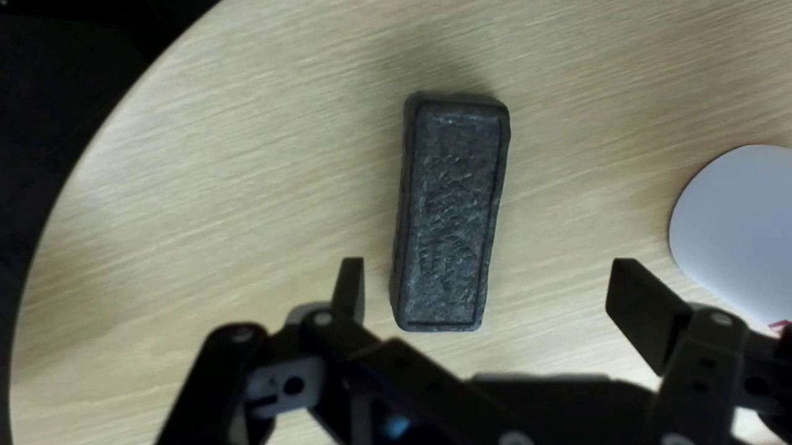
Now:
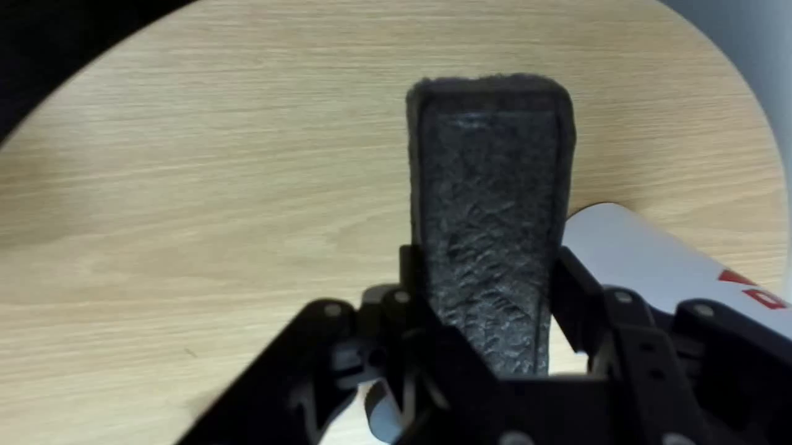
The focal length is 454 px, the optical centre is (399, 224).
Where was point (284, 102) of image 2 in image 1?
[288, 131]
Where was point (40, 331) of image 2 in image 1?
[123, 423]
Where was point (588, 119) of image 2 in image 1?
[683, 41]
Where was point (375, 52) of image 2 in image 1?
[373, 43]
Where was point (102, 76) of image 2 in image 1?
[103, 155]
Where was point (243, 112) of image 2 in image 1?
[248, 154]
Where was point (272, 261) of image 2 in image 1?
hidden
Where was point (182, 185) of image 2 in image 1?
[210, 247]
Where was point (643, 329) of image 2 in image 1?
on the gripper
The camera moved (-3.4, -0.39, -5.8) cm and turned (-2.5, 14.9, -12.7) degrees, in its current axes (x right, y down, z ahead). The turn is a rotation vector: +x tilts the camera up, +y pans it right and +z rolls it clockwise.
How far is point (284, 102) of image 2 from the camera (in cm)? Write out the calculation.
Same point in image 1: (288, 131)
Lens distortion: small
With the camera's turn undone = (288, 131) rotated by (2.5, -14.9, 12.7) degrees = (179, 61)
Shift in x = 179 - 284 = -105 px
Pixels from centre = 179 - 399 = -220 px
Depth = (focal length × move right - pixels from centre × move ahead) / shift = (454 × (-3.4) - (-220) × (-5.8)) / (-105) = (-1543.6 - 1276) / (-105) = -2819.6 / (-105) = 26.9 cm
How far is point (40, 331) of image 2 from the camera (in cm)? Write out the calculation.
Same point in image 1: (123, 423)
Lens distortion: small
With the camera's turn undone = (123, 423) rotated by (2.5, -14.9, 12.7) degrees = (-115, 351)
Shift in x = -115 - 40 = -155 px
Pixels from centre = -115 - 399 = -514 px
Depth = (focal length × move right - pixels from centre × move ahead) / shift = (454 × (-3.4) - (-514) × (-5.8)) / (-155) = (-1543.6 - 2981.2) / (-155) = -4524.8 / (-155) = 29.2 cm
